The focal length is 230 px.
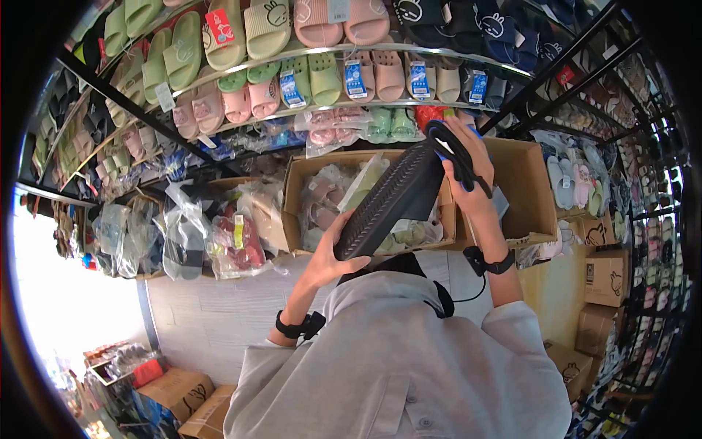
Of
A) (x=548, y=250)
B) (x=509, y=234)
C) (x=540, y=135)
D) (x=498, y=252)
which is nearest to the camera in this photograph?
(x=498, y=252)

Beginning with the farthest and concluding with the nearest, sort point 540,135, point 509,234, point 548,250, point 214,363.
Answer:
point 214,363 → point 509,234 → point 548,250 → point 540,135

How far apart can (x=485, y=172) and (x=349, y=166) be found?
32.16 inches

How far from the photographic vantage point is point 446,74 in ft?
1.92

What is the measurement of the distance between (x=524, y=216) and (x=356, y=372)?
1.28 meters

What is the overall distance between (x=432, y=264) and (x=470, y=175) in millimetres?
1515

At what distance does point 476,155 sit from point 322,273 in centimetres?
30.5

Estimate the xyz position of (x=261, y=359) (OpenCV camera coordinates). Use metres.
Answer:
(-0.160, 0.228, 0.308)

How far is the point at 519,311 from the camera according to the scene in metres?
0.33

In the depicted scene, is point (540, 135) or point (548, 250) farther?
point (548, 250)

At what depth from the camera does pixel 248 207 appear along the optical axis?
911 millimetres

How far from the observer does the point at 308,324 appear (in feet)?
1.39

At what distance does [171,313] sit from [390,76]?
2.48 metres

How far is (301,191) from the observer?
43.25 inches

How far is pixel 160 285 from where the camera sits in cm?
148.4

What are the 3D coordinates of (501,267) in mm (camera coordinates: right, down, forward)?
(269, 78, 347)

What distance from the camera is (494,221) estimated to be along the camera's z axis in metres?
0.32

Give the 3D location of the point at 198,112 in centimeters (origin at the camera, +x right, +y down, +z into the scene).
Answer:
(-53.4, -38.3, 54.9)

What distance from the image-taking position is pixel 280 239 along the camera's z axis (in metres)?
0.95

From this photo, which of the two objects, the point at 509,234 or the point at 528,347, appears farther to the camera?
the point at 509,234

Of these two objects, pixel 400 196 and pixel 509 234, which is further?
pixel 509 234

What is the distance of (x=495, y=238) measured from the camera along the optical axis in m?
0.33

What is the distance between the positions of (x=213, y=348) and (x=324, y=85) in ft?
6.75
